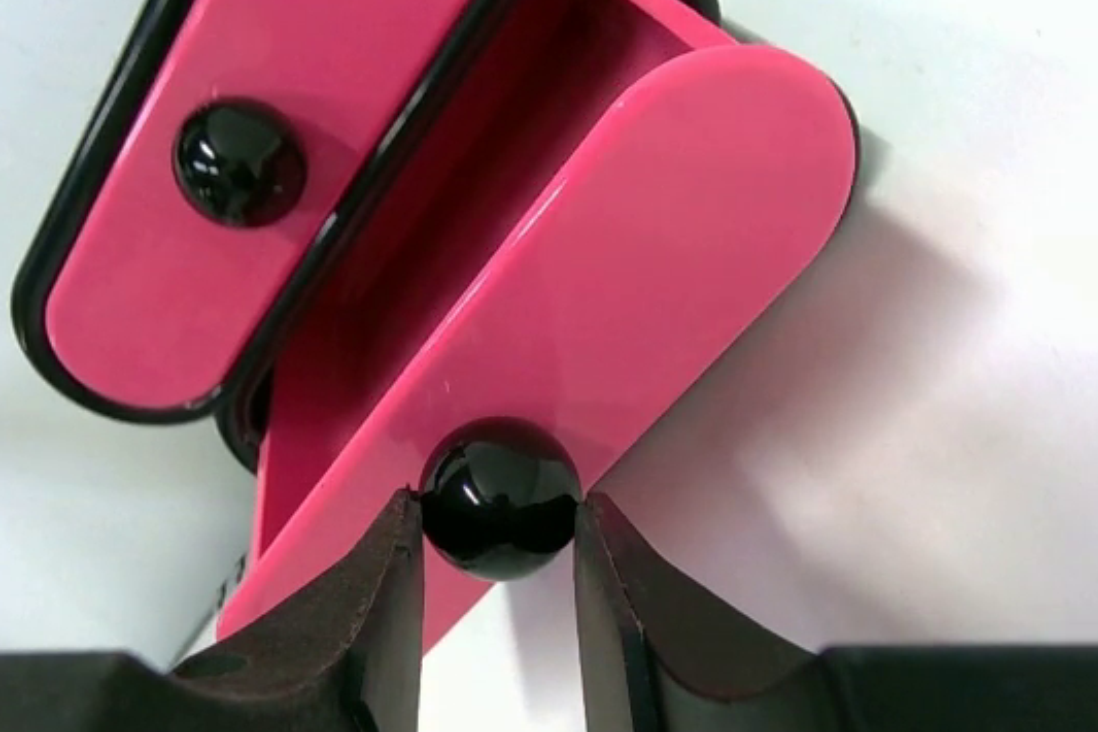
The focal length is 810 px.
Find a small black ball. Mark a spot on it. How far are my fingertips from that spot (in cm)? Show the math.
Where the fingertips would meet: pixel (504, 511), depth ≈ 14.9 cm
Small black ball: pixel (242, 172), depth ≈ 18.4 cm
Forward = object depth − fingertip depth = 18.4 − 14.9 = 3.5 cm
Right of the fingertips ≈ -6.0 cm
Down from the fingertips ≈ -7.2 cm
Total distance = √(forward² + right² + down²) = √(3.5² + (-6.0)² + (-7.2)²) = 10.0 cm
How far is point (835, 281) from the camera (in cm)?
23.1
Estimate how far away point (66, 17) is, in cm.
41.3
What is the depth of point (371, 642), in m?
0.085
